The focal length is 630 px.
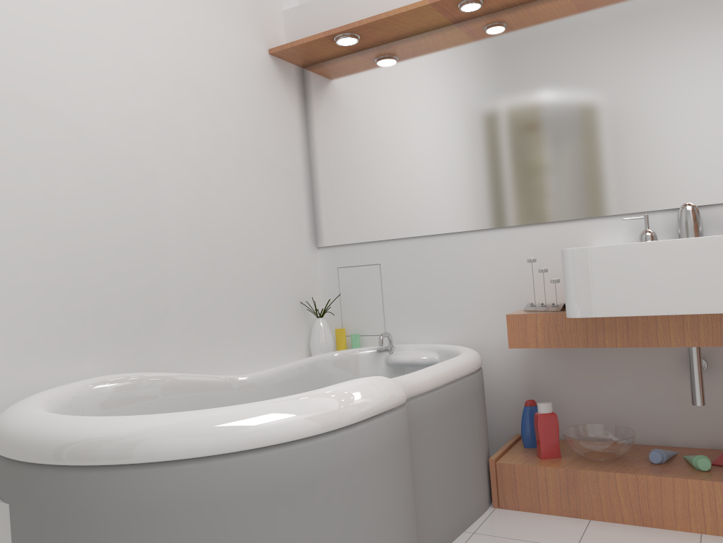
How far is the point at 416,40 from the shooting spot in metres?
2.77

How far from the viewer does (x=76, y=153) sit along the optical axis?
1964 millimetres

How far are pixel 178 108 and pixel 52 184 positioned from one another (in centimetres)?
63

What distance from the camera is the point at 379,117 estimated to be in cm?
288

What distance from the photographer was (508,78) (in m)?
2.57

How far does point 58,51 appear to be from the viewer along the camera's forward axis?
1.94 m

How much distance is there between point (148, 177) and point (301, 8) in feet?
4.05

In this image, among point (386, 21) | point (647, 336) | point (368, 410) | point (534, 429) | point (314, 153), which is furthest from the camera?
point (314, 153)

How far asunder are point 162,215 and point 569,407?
1732 millimetres

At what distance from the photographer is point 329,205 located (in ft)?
9.95

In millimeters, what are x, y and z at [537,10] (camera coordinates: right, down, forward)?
(703, -1038, 2498)

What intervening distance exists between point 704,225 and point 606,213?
0.33 meters

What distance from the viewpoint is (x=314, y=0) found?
288 centimetres

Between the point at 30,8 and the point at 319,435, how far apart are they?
5.10ft

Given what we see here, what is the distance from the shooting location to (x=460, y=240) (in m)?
2.71

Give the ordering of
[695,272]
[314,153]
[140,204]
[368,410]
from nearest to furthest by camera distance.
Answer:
[368,410]
[695,272]
[140,204]
[314,153]

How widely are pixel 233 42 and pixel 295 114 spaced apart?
0.47 m

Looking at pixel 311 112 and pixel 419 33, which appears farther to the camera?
pixel 311 112

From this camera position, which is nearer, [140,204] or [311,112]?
[140,204]

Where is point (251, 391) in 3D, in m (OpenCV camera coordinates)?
(-0.39, 0.42, 2.20)

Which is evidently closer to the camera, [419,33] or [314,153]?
[419,33]

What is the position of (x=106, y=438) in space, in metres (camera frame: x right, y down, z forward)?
(-0.47, 0.31, 1.16)

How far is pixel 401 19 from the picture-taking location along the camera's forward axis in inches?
102
